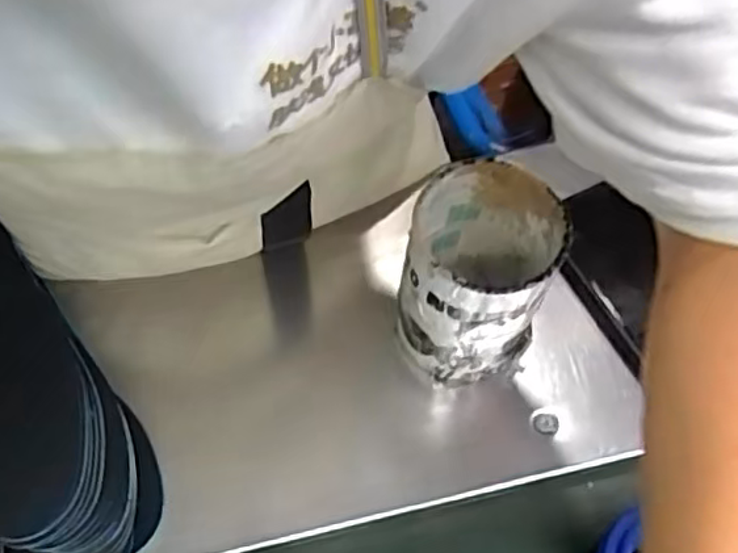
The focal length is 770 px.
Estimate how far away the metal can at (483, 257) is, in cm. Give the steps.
Edge pixels: (474, 158), (474, 382)
Physical span ≈ 13.2 cm
Span in pixels = 382 - 158 = 224 px
Distance = focal length * physical span / span in pixels = 770 * 13.2 / 224 = 45.4 cm
